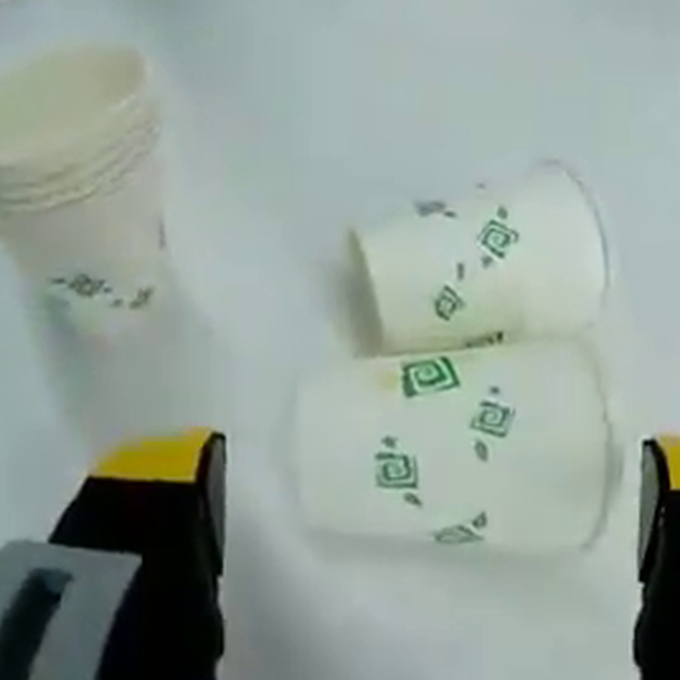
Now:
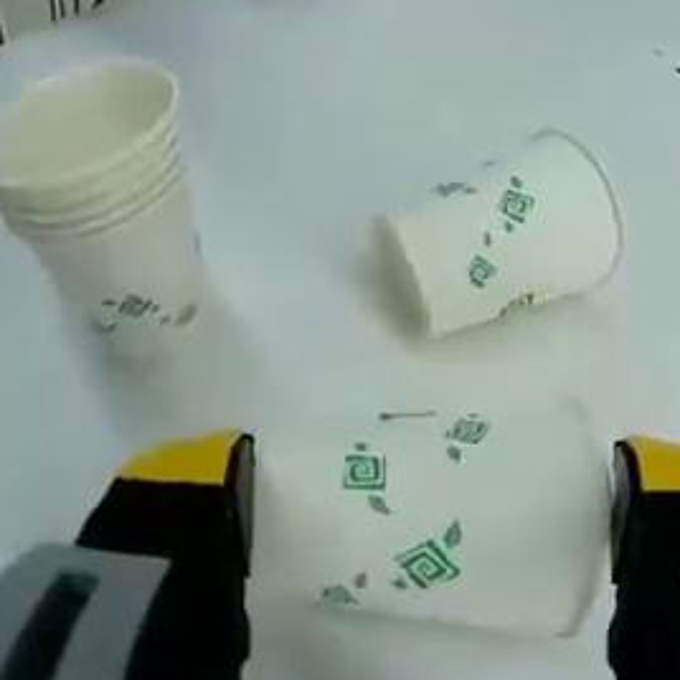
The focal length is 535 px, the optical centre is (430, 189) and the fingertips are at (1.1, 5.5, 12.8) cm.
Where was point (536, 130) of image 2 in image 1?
[540, 158]
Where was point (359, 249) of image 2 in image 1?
[333, 255]
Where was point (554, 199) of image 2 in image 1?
[538, 237]
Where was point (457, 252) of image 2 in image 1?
[426, 280]
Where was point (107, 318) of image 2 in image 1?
[60, 294]
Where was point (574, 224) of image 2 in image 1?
[557, 266]
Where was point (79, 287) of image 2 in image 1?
[35, 262]
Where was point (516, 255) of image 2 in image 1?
[489, 290]
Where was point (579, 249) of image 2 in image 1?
[560, 292]
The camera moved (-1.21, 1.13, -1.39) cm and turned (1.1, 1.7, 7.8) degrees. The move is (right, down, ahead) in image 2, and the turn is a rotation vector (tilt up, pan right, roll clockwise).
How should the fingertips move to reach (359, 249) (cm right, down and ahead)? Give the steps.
Match in image 1: (333, 255)
Lens distortion: small
Corrected for the turn = (333, 255) rotated by (-1.1, -1.7, -7.8) degrees = (327, 280)
Disparity in x = 327 − 359 = -32 px
Pixels from centre = 327 − 430 = -103 px
Depth = (focal length × move right − pixels from centre × move ahead) / disparity = (535 × (-1.21) − (-103) × (-1.39)) / (-32) = (-647.35 − 143.17) / (-32) = -790.52 / (-32) = 24.7 cm
Right of the camera = (x − centre x) × depth / focal length = (359 − 430) × 24.7 / 535 = -3.3 cm
Down from the camera = (y − centre y) × depth / focal length = (249 − 189) × 24.7 / 535 = 2.8 cm
From the fingertips = (right, down, depth) − fingertips = (-3.3, 2.8, 24.7) − (1.1, 5.5, 12.8) = (-4.4, -2.7, 11.9) cm
Would closing now pinch that exact spot? no
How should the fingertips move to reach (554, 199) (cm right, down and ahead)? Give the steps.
Match in image 1: (538, 237)
Lens distortion: small
Corrected for the turn = (538, 237) rotated by (-1.1, -1.7, -7.8) degrees = (528, 233)
Disparity in y = 233 − 199 = 34 px
Pixels from centre = 233 − 189 = 44 px
Depth = (focal length × move down − pixels from centre × move ahead) / disparity = (535 × 1.13 − 44 × (-1.39)) / 34 = (604.55 − (-61.16)) / 34 = 665.71 / 34 = 19.6 cm
Right of the camera = (x − centre x) × depth / focal length = (554 − 430) × 19.6 / 535 = 4.5 cm
Down from the camera = (y − centre y) × depth / focal length = (199 − 189) × 19.6 / 535 = 0.4 cm
From the fingertips = (right, down, depth) − fingertips = (4.5, 0.4, 19.6) − (1.1, 5.5, 12.8) = (3.4, -5.1, 6.8) cm
Would closing now pinch that exact spot? no
